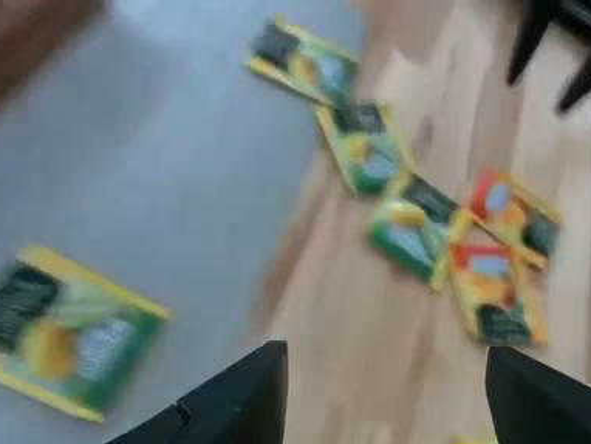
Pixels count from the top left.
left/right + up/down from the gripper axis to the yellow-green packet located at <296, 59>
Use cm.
The gripper should go 5.5 cm left and 8.5 cm up.

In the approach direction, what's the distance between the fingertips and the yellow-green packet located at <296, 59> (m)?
The yellow-green packet located at <296, 59>: 0.319 m.

